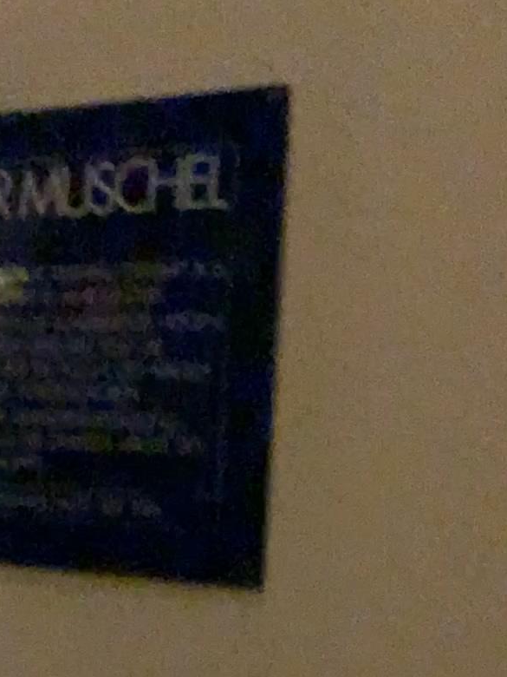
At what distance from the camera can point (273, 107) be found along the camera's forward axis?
795 mm

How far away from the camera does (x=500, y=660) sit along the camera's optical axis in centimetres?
70

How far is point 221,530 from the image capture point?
2.56 ft

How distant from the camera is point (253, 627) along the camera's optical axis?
2.52 ft

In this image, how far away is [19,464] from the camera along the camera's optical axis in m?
0.85

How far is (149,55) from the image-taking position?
835 mm

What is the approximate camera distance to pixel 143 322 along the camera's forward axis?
32.2 inches

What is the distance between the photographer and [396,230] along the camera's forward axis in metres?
0.76

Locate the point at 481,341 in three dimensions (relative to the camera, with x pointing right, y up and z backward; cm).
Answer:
(12, 0, -73)

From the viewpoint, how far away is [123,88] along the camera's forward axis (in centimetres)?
84
